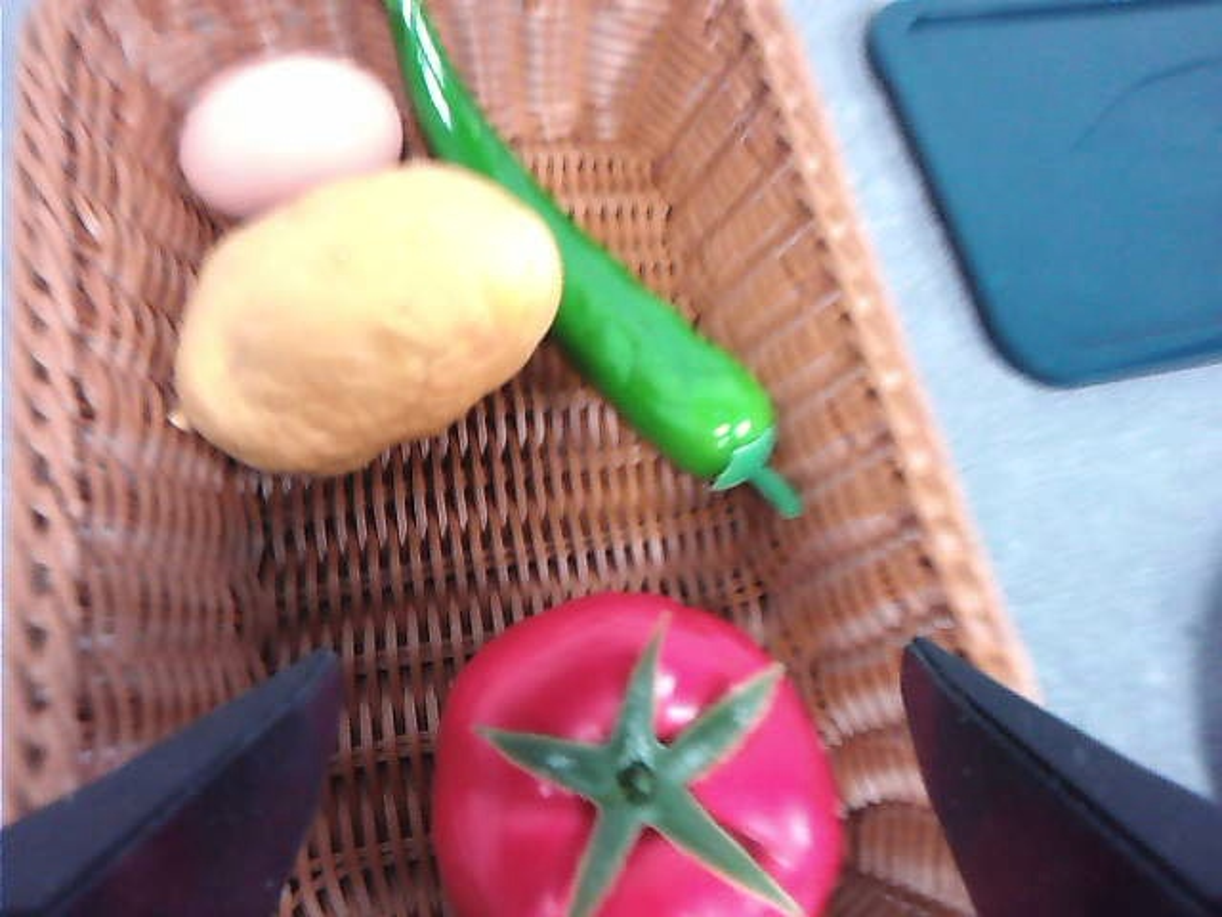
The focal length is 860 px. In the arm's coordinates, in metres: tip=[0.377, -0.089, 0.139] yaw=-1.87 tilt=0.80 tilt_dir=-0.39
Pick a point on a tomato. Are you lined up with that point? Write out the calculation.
Tomato: at (640, 784)
Where the gripper would land if it went straight down: (614, 708)
Offset right in the picture ≈ 0.004 m
Offset up in the picture ≈ -0.012 m
Picture right, in the arm's axes = (cos(yaw), sin(yaw)) = (cos(-1.87), sin(-1.87)) = (-0.295, -0.956)
Picture up, in the arm's axes = (-sin(yaw), cos(yaw)) = (0.956, -0.295)
Move = offset right * picture right + offset up * picture up = 0.004 * (-0.295, -0.956) + (-0.012) * (0.956, -0.295) = (-0.013, 0.000) m
New position = tip + move = (0.377, -0.089) + (-0.013, 0.000) = (0.364, -0.089) m
Distance to move = sqrt((-0.013)^2 + 0.000^2) = 0.013 m
Lined up (within 0.02 m)? 0.013 < 0.02, so yes
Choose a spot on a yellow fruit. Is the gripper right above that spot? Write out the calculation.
Yellow fruit: at (365, 316)
Where the gripper would land if it went straight down: (614, 708)
Offset right in the picture ≈ -0.054 m
Offset up in the picture ≈ 0.085 m
Picture right, in the arm's axes = (cos(yaw), sin(yaw)) = (cos(-1.87), sin(-1.87)) = (-0.295, -0.956)
Picture up, in the arm's axes = (-sin(yaw), cos(yaw)) = (0.956, -0.295)
Move = offset right * picture right + offset up * picture up = -0.054 * (-0.295, -0.956) + 0.085 * (0.956, -0.295) = (0.097, 0.027) m
New position = tip + move = (0.377, -0.089) + (0.097, 0.027) = (0.474, -0.062) m
Distance to move = sqrt(0.097^2 + 0.027^2) = 0.101 m
Lined up (within 0.02 m)? 0.101 >= 0.02, so no
